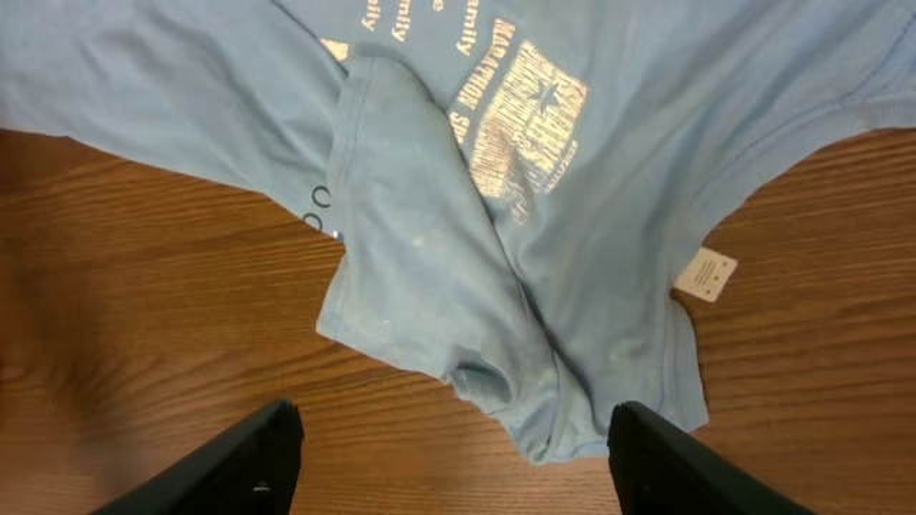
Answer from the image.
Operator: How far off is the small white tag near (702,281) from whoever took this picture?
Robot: It's roughly 10.1 in from the lens.
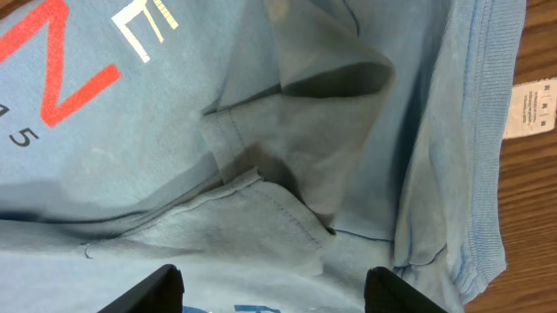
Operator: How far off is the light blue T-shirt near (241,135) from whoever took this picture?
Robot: It's roughly 6.3 in from the lens.
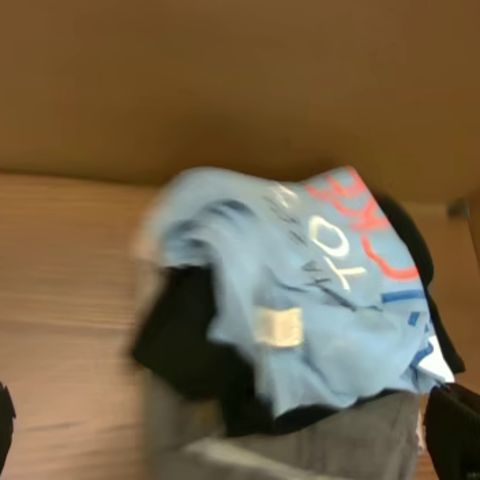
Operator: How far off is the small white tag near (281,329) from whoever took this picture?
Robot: It's roughly 11.9 in from the lens.
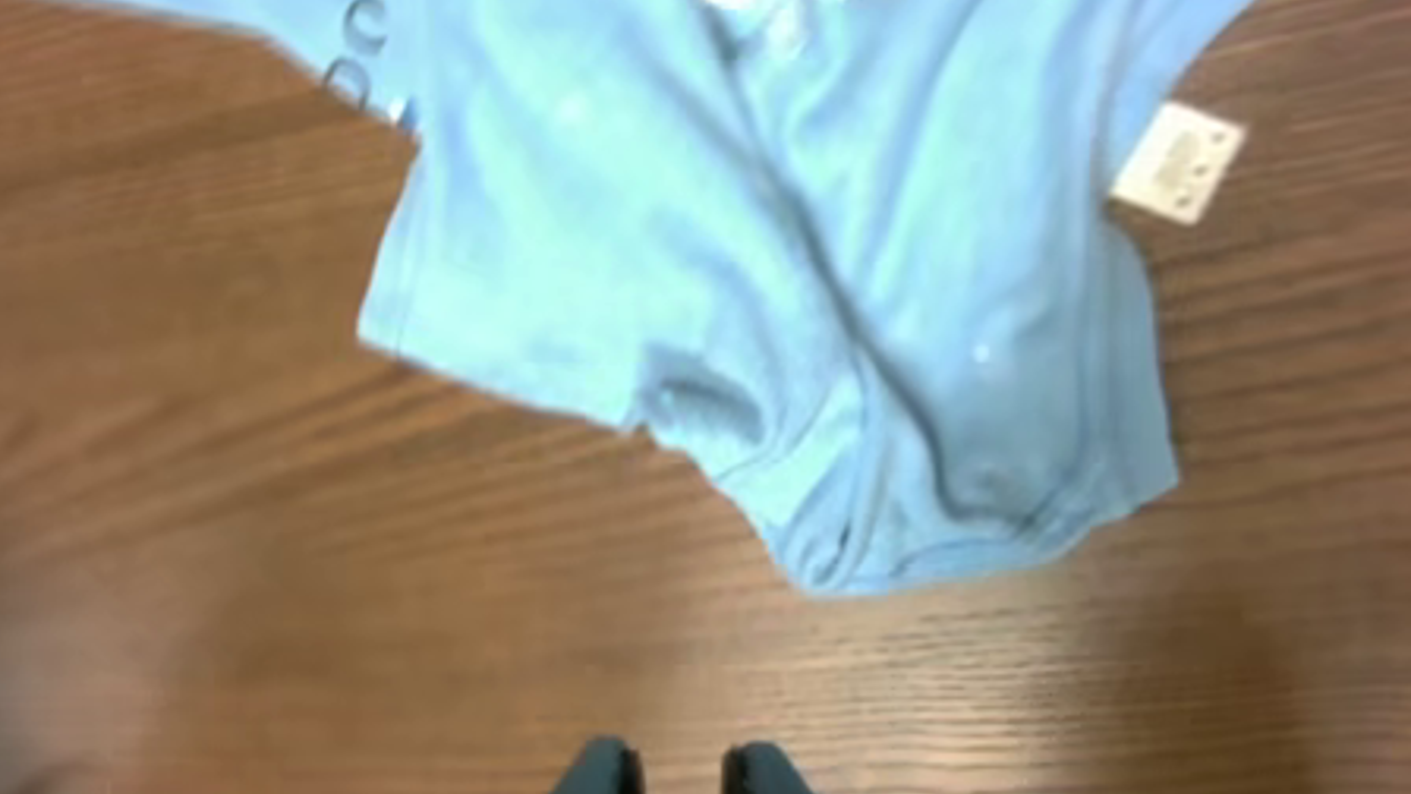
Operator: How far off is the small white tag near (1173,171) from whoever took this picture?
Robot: It's roughly 10.4 in from the lens.
